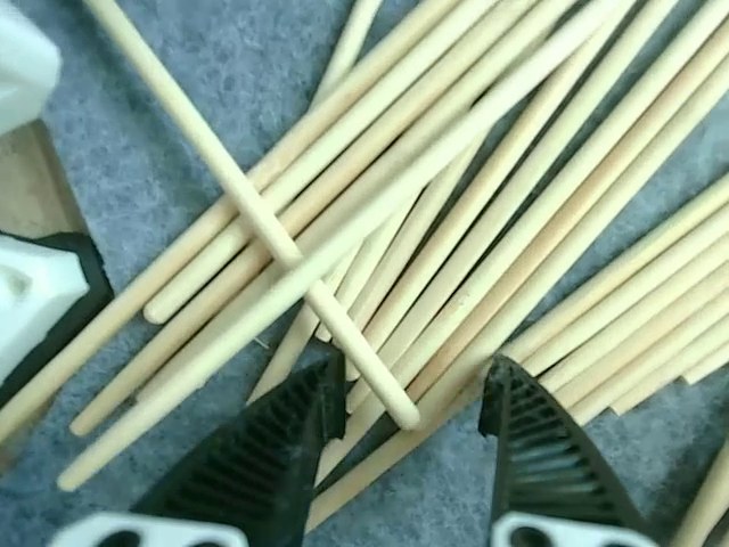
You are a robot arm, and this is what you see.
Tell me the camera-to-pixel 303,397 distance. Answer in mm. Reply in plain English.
The camera is 109 millimetres from pixel 303,397.
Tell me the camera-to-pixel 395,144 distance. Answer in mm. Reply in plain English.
The camera is 127 millimetres from pixel 395,144.
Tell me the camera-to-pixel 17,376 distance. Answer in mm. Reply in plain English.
The camera is 130 millimetres from pixel 17,376.
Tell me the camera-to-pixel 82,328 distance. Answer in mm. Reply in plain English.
The camera is 132 millimetres from pixel 82,328.
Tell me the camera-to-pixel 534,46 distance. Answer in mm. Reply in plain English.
The camera is 127 millimetres from pixel 534,46.
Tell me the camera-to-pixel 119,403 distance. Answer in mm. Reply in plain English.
The camera is 132 millimetres from pixel 119,403.
